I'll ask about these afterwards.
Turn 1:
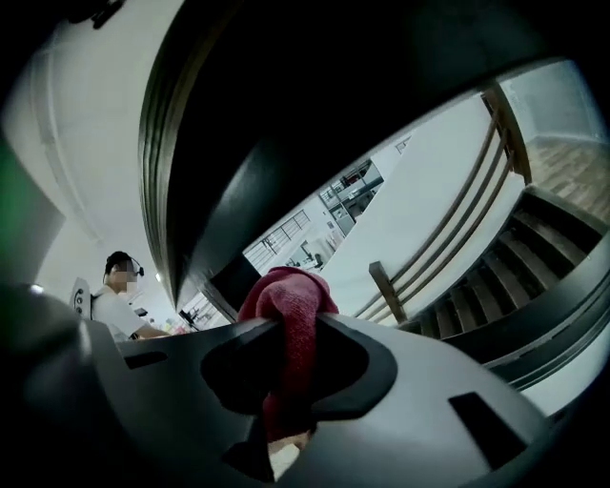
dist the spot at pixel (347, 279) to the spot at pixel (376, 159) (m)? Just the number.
6.52

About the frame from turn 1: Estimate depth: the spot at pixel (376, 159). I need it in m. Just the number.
5.88

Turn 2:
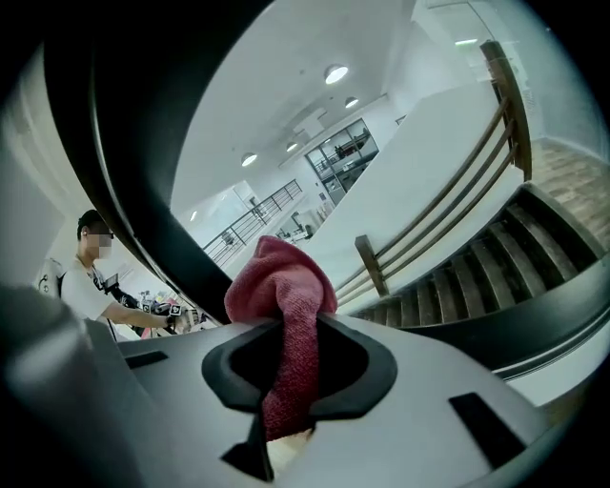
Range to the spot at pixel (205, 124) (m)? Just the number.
2.66

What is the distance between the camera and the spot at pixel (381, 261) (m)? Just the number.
1.88

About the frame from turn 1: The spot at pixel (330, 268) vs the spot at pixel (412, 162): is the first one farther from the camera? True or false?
True.

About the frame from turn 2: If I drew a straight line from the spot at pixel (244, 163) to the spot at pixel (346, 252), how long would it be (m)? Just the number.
3.74

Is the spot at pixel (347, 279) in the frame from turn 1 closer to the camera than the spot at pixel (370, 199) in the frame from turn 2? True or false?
False.

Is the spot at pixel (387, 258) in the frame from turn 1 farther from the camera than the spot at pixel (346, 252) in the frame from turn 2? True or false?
False.

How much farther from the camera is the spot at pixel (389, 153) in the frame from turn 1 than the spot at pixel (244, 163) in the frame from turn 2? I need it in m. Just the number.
1.72

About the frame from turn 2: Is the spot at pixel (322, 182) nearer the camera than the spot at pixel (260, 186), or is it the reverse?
spot at pixel (260, 186)

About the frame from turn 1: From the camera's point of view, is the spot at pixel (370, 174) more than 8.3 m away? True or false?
False.

